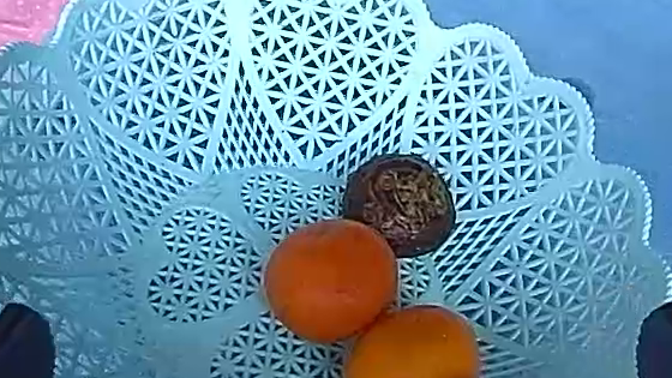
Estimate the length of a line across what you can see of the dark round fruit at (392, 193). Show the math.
True size ≈ 3.9 cm
Edges: (359, 168), (448, 235)
Size in the image = √((448 − 359)² + (235 − 168)²) = 111 px
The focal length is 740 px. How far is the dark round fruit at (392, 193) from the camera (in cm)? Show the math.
Depth = focal length × true size / size in the image = 740 × 3.9 / 111 = 26.0 cm
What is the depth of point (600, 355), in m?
0.204
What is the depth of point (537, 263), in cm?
24.9
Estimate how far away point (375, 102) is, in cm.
29.2
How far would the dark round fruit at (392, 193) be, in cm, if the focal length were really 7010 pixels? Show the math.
Depth = focal length × true size / size in the image = 7010 × 3.9 / 111 = 246.3 cm
